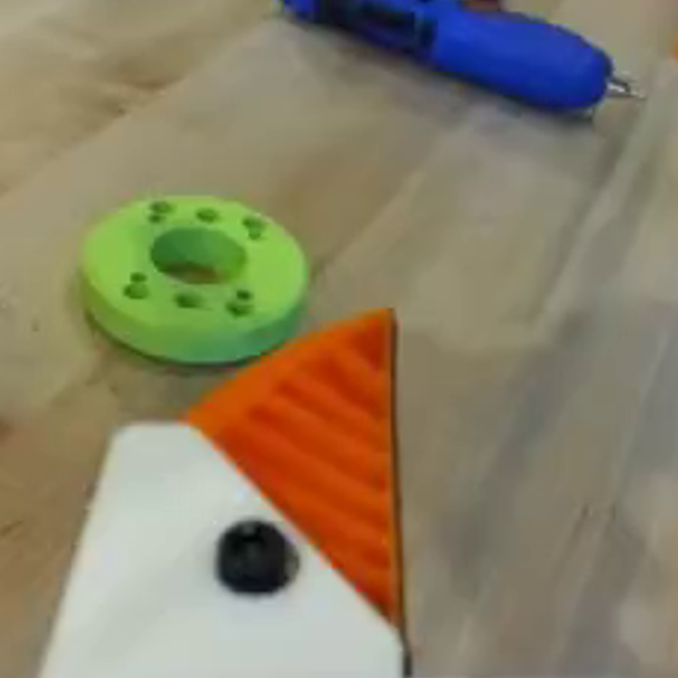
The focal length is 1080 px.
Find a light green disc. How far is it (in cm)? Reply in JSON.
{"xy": [196, 270], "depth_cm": 43.9}
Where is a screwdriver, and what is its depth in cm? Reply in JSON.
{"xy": [510, 54], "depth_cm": 61.4}
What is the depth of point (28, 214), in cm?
45.8
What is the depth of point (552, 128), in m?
0.623
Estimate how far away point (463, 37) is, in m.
0.618
